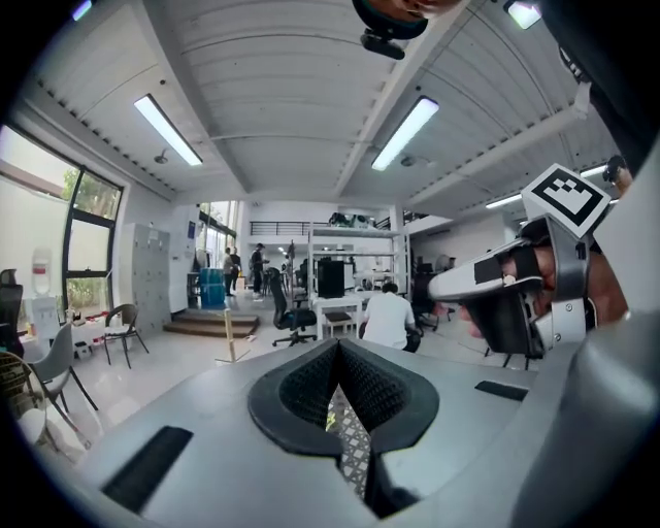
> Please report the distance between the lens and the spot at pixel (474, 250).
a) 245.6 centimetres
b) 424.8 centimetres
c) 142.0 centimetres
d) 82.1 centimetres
b) 424.8 centimetres
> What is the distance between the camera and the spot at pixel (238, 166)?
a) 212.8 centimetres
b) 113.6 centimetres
a) 212.8 centimetres
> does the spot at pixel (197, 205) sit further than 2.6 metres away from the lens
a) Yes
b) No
a) Yes
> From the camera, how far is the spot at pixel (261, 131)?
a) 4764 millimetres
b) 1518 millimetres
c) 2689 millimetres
b) 1518 millimetres
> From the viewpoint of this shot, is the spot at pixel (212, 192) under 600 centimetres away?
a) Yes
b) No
a) Yes
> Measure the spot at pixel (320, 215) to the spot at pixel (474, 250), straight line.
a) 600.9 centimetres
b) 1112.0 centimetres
a) 600.9 centimetres
